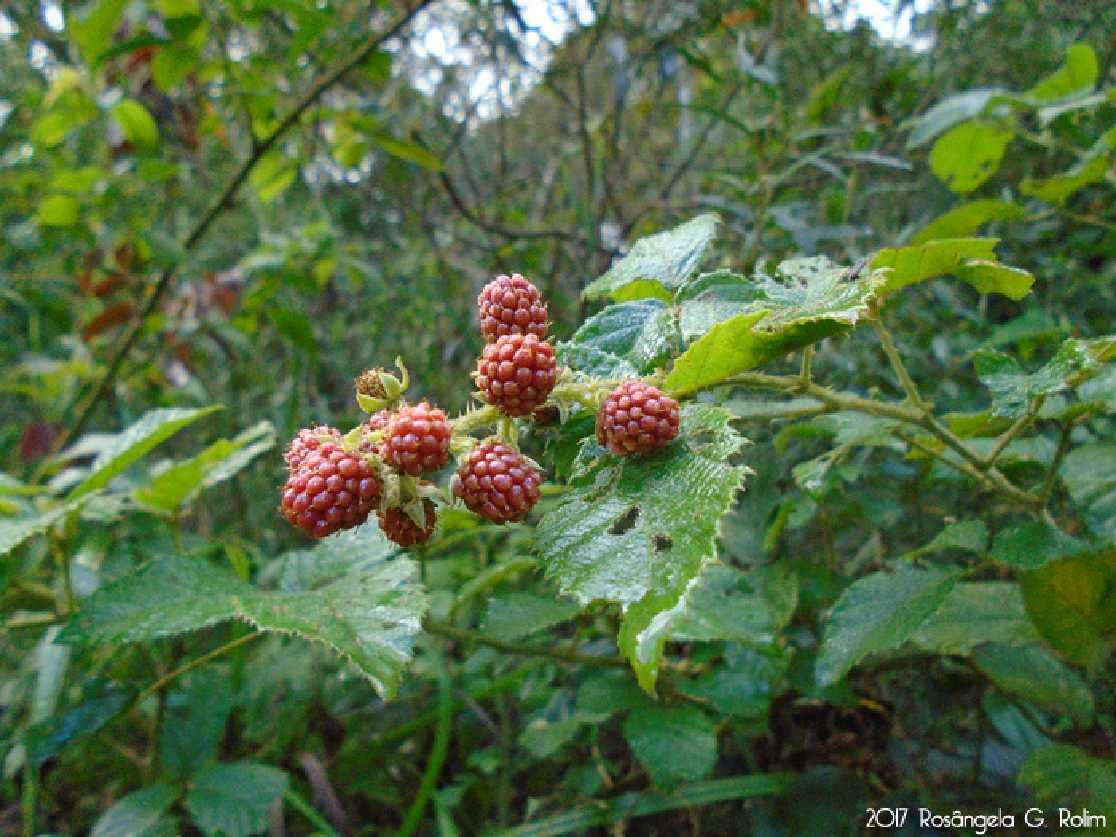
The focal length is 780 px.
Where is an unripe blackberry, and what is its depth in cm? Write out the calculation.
Location: (330, 491)
Opposite edges: (284, 514), (373, 469)
Size in the image = sqrt((373 - 284)^2 + (514 - 469)^2) = 100 px
Actual size: about 1.5 cm
Distance = focal length * actual size / size in the image = 780 * 1.5 / 100 = 11.7 cm
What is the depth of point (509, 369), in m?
0.119
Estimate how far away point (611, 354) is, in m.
0.138
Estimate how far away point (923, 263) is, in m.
0.143
